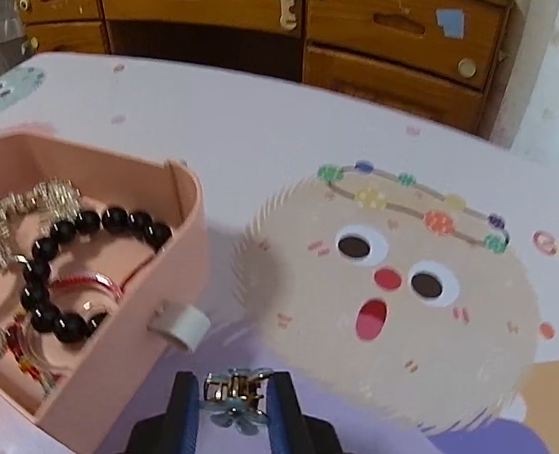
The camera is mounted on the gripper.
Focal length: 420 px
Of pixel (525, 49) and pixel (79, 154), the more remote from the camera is pixel (525, 49).
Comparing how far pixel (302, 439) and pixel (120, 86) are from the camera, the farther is pixel (120, 86).
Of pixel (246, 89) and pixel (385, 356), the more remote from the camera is pixel (246, 89).
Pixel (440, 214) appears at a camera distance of 25.2 cm.
